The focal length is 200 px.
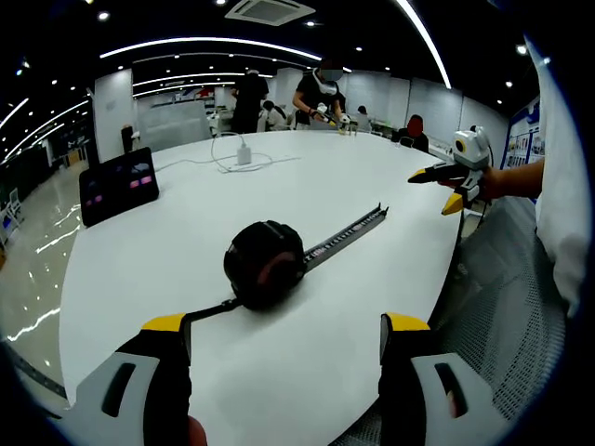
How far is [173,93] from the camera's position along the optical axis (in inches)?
177.61

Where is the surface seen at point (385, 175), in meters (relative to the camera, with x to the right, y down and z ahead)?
(0.344, -0.186, 0.651)

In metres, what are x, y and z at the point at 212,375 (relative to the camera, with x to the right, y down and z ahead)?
(-0.077, 0.145, 0.138)

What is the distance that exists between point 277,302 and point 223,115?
11.118 ft

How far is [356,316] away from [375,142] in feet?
4.801

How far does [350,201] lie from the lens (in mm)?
441

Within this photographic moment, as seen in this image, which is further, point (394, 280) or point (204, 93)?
point (204, 93)

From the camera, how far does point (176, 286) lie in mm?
219

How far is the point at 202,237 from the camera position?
0.992ft

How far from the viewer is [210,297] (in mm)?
212

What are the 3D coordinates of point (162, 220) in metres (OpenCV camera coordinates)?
(-0.260, -0.010, 0.333)

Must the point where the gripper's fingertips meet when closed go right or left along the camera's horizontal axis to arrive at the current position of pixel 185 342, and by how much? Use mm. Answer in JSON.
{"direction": "left", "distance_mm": 58}

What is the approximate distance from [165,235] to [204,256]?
4.10 inches

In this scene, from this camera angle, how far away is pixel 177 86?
434.7 centimetres

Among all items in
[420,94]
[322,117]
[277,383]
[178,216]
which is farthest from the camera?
[420,94]

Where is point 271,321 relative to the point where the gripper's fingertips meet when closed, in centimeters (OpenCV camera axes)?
(-2.5, 4.7, 8.1)

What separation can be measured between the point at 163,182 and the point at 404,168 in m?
0.964

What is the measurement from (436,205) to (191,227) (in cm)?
63.9

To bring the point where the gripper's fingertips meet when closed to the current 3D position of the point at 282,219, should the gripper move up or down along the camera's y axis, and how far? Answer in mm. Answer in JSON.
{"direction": "up", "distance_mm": 69}

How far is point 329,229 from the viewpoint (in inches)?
13.50

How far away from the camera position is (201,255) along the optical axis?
10.65 inches

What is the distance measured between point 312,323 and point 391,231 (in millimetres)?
246

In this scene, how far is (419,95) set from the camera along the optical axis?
3.980 m

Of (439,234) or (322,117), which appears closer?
(439,234)

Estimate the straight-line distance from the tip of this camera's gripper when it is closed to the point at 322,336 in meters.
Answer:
0.097

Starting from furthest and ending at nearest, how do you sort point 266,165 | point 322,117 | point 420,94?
1. point 420,94
2. point 322,117
3. point 266,165

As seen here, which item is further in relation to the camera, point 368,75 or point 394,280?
point 368,75
